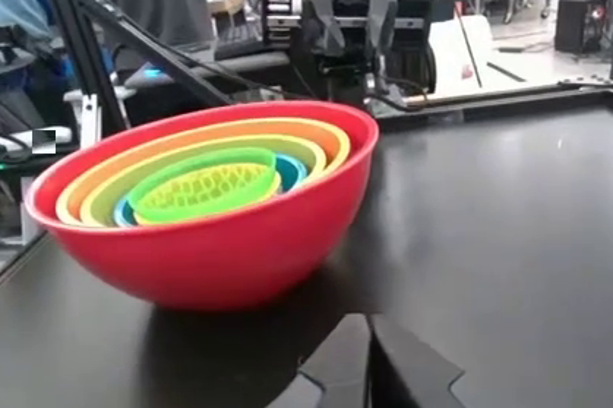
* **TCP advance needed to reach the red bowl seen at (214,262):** 16.7 cm.
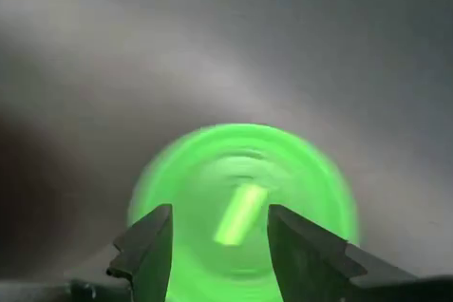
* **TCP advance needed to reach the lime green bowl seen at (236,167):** 9.4 cm.
